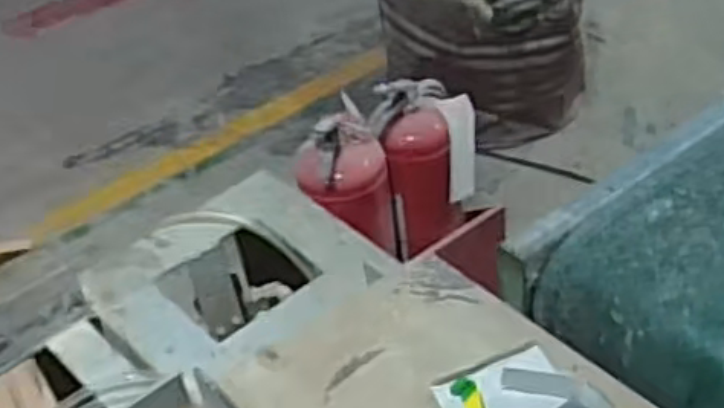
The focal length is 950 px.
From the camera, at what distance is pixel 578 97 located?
2.494 m

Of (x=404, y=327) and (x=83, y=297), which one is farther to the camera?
(x=83, y=297)

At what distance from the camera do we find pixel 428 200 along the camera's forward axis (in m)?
1.691

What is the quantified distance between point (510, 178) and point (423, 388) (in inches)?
54.00

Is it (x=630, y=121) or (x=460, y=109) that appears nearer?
(x=460, y=109)

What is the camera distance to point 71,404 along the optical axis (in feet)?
3.445

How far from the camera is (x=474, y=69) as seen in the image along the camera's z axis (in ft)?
7.420

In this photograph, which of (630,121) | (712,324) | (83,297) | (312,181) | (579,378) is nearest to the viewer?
(579,378)

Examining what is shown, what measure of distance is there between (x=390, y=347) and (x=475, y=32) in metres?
1.406

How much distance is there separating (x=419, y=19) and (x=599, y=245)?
4.094ft

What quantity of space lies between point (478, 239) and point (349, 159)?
1.053 ft

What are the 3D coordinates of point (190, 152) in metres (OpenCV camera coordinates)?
(-0.450, -0.137, 2.592)

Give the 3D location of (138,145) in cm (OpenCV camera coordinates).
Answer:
(-59.0, -15.4, 262.4)

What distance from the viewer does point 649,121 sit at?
2234mm

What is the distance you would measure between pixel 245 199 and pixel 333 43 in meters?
1.670

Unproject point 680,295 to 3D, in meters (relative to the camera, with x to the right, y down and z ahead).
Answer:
(0.366, 0.105, 1.061)

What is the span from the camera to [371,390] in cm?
89.2

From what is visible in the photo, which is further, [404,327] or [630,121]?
[630,121]

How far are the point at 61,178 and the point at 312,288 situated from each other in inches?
63.42

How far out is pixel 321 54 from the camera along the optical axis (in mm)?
2861

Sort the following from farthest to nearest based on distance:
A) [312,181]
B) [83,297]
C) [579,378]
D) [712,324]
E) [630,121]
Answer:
[630,121], [312,181], [83,297], [712,324], [579,378]

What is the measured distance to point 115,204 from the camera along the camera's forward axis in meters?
2.467

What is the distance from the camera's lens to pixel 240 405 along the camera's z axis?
0.889 m
